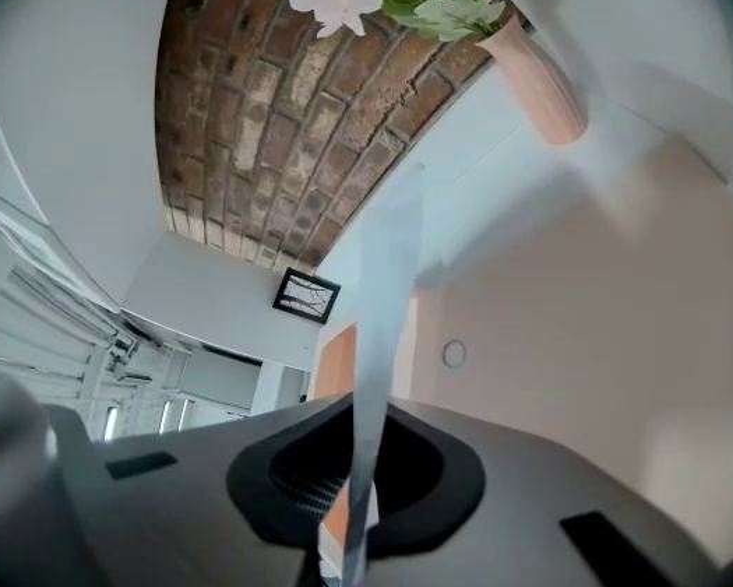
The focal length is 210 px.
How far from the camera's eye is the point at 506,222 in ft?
0.646

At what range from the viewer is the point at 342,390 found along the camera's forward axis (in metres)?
0.326

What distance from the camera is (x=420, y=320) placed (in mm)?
260

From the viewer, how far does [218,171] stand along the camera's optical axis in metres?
0.375

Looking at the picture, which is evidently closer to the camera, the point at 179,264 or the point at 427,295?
the point at 427,295

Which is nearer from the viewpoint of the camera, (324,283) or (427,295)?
(427,295)

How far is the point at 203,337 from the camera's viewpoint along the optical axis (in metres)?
0.409

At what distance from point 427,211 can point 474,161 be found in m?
0.107

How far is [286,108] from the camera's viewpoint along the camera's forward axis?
0.907 ft

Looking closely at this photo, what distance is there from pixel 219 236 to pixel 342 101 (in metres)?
0.524

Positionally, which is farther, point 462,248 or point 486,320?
point 462,248

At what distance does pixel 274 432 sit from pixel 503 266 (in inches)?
8.71

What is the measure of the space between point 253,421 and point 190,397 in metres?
2.699

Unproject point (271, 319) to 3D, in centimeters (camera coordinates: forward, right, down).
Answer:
(52.2, -24.8, 6.8)

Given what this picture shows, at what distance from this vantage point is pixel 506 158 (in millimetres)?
216

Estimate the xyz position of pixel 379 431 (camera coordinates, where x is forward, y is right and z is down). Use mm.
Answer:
(87, 6, 63)

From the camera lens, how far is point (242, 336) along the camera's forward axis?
46.3 centimetres
